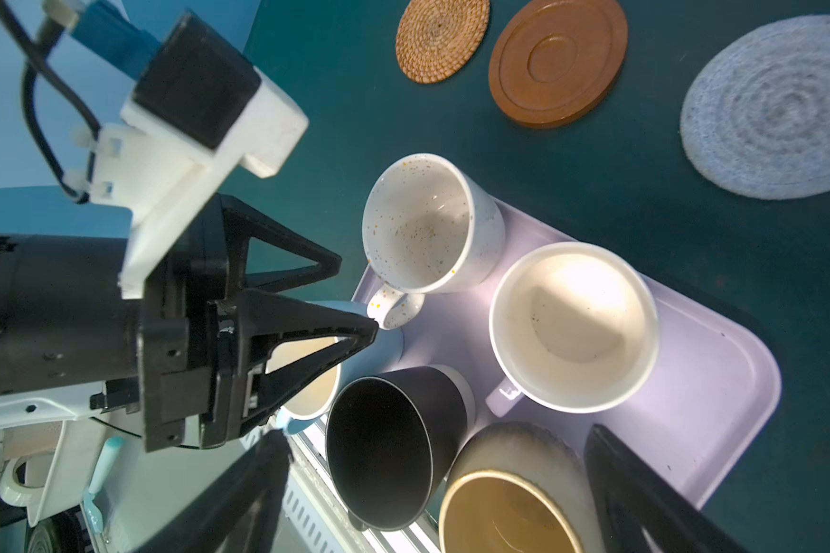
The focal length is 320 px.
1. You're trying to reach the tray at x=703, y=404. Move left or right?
right
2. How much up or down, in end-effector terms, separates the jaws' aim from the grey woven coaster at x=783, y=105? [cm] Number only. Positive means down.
-8.0
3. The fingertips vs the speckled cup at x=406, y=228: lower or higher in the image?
lower
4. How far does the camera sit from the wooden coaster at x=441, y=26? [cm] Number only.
33.1
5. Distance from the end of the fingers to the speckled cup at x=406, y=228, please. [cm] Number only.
19.5
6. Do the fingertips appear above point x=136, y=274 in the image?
no
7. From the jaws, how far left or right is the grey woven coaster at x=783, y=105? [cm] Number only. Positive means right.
+23.0
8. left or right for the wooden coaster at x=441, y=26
right
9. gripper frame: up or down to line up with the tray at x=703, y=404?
down
